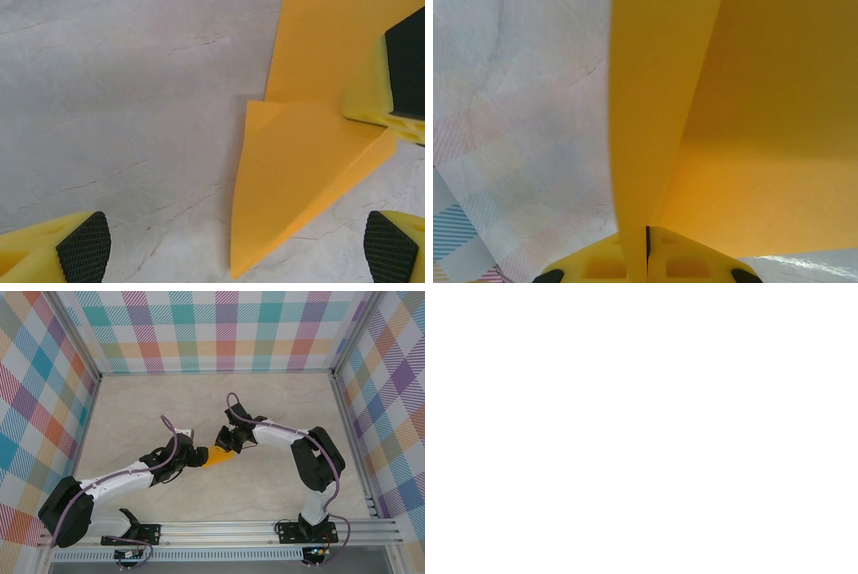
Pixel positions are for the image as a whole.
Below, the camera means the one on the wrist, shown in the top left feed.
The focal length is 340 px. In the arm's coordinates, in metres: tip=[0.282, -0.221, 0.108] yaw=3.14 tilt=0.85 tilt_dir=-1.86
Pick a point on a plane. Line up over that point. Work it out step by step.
Plane: pixel (307, 160)
Spot straight below the gripper: (181, 227)
Gap right in the picture: about 0.057 m
Gap up in the picture: about 0.031 m
Picture right, in the arm's axes = (cos(yaw), sin(yaw)) = (cos(3.14), sin(3.14)) = (-1.000, 0.002)
Picture up, in the arm's axes = (-sin(yaw), cos(yaw)) = (-0.002, -1.000)
Move = gap right * picture right + gap up * picture up = 0.057 * (-1.000, 0.002) + 0.031 * (-0.002, -1.000) = (-0.057, -0.031) m
Goal = tip + move = (0.282, -0.221) + (-0.057, -0.031) = (0.225, -0.252) m
Length of the move = sqrt((-0.057)^2 + (-0.031)^2) = 0.065 m
Lined up already (within 0.02 m)? 0.065 >= 0.02, so no
